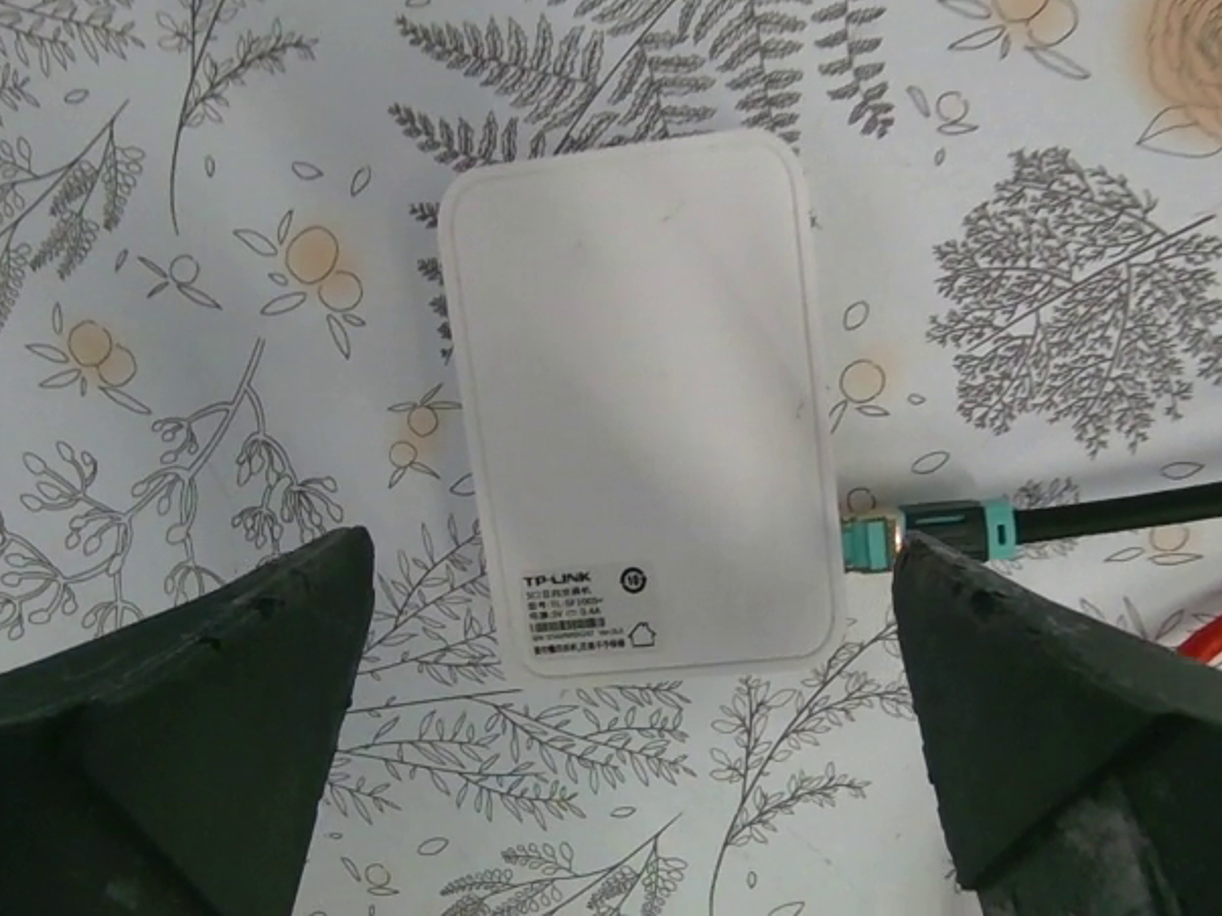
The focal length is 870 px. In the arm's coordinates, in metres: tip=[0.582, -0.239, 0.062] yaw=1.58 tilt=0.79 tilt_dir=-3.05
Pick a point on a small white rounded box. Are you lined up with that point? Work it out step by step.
Small white rounded box: pixel (637, 400)
Spot straight below the gripper: (636, 525)
Offset right in the image ≈ 0.000 m
Offset up in the image ≈ 0.024 m
Image right, in the arm's axes = (cos(yaw), sin(yaw)) = (cos(1.58), sin(1.58)) = (-0.009, 1.000)
Image up, in the arm's axes = (-sin(yaw), cos(yaw)) = (-1.000, -0.009)
Move = offset right × image right + offset up × image up = 0.000 × (-0.009, 1.000) + 0.024 × (-1.000, -0.009) = (-0.024, 0.000) m
Goal = tip + move = (0.582, -0.239) + (-0.024, 0.000) = (0.558, -0.239) m
Length of the move = √((-0.024)² + 0.000²) = 0.024 m
Lined up (within 0.02 m)? 0.024 ≥ 0.02, so no
